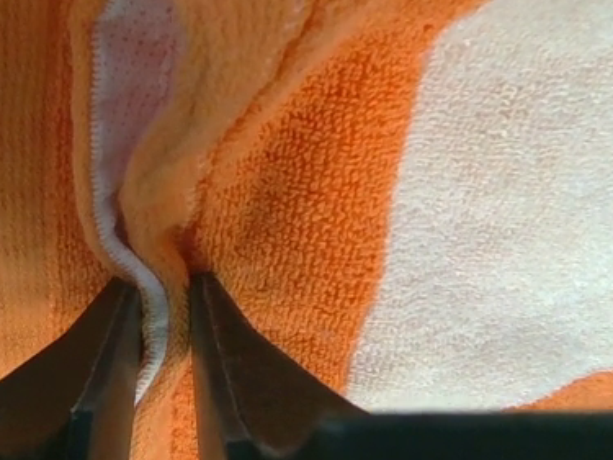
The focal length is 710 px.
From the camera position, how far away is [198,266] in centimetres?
13.5

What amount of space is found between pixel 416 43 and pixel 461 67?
1.2cm

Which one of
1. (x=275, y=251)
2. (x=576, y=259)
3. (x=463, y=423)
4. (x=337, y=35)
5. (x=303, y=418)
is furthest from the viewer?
(x=576, y=259)

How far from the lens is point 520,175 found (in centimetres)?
14.8

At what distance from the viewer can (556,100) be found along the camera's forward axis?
13.9cm

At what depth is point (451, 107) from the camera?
0.431ft

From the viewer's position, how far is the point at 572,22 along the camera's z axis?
12.7cm

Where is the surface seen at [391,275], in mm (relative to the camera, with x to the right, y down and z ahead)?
(17, 9, 152)

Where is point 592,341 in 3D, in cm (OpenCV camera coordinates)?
(7.0, 2.7, 19.3)

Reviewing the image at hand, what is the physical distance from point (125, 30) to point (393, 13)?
0.042 metres

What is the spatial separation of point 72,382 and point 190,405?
0.077 m

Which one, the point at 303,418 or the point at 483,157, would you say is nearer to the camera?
the point at 303,418

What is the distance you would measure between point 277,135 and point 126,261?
36 mm

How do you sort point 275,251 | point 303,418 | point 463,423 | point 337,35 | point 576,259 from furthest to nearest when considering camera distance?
point 576,259 > point 275,251 > point 337,35 > point 303,418 > point 463,423

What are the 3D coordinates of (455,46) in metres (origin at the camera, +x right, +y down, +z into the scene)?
(0.024, -0.031, 0.123)

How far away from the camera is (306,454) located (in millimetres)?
40

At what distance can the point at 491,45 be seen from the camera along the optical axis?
12.5 cm

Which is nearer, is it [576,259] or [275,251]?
[275,251]

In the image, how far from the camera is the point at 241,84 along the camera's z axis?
0.107m

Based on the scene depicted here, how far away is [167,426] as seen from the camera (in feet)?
0.518

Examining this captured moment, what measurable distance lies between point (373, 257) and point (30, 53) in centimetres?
7.8

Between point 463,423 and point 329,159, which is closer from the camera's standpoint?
point 463,423

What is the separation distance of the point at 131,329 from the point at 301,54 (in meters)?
0.054
